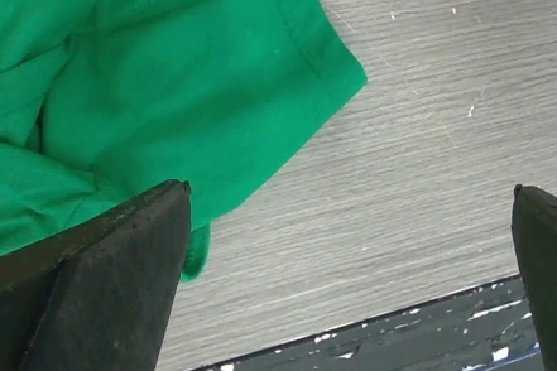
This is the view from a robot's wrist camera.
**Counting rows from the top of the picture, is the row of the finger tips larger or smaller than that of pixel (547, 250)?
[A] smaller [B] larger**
[A]

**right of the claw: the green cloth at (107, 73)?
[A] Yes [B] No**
[B]

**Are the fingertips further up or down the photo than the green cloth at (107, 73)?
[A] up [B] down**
[B]

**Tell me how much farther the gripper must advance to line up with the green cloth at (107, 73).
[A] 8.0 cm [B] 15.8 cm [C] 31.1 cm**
[A]

